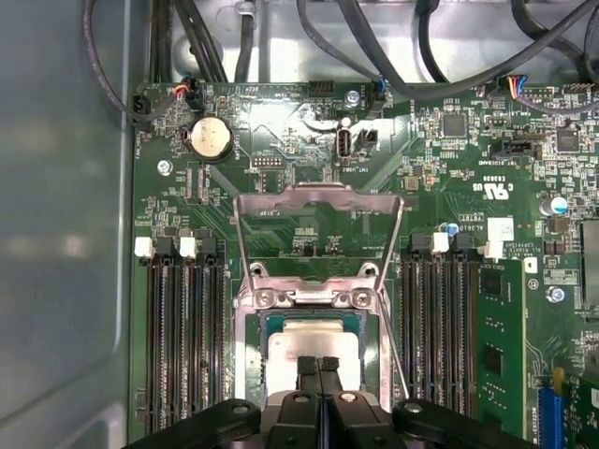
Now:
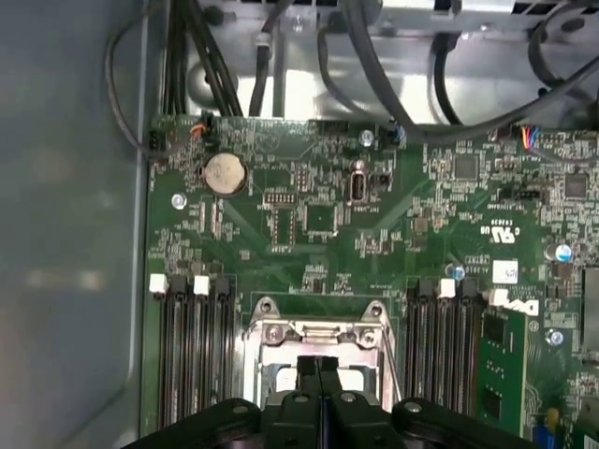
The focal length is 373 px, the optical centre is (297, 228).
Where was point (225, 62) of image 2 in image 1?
[209, 31]
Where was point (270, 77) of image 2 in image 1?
[255, 46]
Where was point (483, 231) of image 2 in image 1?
[475, 188]
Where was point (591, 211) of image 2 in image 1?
[586, 165]
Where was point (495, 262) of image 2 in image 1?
[490, 219]
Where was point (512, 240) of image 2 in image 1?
[506, 197]
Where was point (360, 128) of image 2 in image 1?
[346, 89]
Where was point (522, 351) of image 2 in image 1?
[521, 299]
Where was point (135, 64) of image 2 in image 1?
[117, 29]
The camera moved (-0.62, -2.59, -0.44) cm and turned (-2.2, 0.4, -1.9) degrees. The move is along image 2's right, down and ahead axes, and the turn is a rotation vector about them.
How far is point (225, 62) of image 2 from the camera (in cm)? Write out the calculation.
Same point in image 1: (209, 31)
Lens distortion: small
With the camera's turn undone = (209, 31) rotated by (2.2, -0.4, 1.9) degrees = (211, 9)
Disparity in y = 9 − 62 = -53 px
Pixels from centre = 9 − 228 = -219 px
Depth = (focal length × move down − pixels from centre × move ahead) / disparity = (373 × (-2.59) − (-219) × (-0.44)) / (-53) = (-966.07 − 96.36) / (-53) = -1062.43 / (-53) = 20.0 cm
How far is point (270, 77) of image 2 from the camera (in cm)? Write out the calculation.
Same point in image 1: (255, 46)
Lens distortion: small
With the camera's turn undone = (255, 46) rotated by (2.2, -0.4, 1.9) degrees = (258, 26)
Disparity in y = 26 − 77 = -51 px
Pixels from centre = 26 − 228 = -202 px
Depth = (focal length × move down − pixels from centre × move ahead) / disparity = (373 × (-2.59) − (-202) × (-0.44)) / (-51) = (-966.07 − 88.88) / (-51) = -1054.95 / (-51) = 20.7 cm
